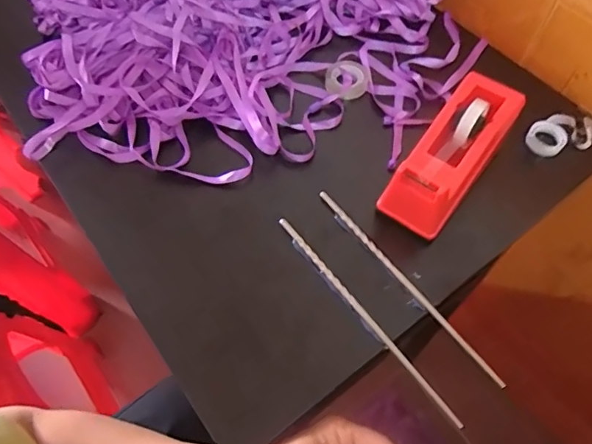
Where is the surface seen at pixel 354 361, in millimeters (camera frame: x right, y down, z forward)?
(47, 113, 386)

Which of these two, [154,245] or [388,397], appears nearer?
[154,245]

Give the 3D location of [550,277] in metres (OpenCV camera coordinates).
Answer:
(0.406, 0.088, 0.770)

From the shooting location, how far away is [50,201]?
1470 millimetres

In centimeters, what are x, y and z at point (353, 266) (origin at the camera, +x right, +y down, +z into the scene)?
(5.1, 4.0, 43.4)

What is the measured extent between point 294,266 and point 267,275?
0.025m

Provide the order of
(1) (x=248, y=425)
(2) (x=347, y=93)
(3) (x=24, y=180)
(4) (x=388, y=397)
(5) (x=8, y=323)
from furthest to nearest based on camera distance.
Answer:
(3) (x=24, y=180) → (4) (x=388, y=397) → (5) (x=8, y=323) → (2) (x=347, y=93) → (1) (x=248, y=425)

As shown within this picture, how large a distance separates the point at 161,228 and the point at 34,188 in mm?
1159

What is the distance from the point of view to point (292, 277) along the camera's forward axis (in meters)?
0.426

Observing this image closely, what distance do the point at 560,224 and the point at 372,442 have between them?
0.494 metres

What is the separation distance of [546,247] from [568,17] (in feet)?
1.152

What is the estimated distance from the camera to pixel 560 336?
85.7 cm

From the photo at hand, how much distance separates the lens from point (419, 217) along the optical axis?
1.366 feet

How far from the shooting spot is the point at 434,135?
1.420ft

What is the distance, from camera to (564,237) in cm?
70.9

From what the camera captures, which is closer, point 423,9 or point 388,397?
point 423,9

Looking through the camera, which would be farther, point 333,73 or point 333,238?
point 333,73

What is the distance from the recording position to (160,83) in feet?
1.704

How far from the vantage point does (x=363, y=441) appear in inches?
14.41

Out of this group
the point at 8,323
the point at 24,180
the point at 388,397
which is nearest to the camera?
the point at 8,323

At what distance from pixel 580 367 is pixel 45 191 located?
1439 millimetres

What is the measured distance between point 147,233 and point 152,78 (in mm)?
180

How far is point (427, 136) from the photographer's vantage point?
43.2 centimetres
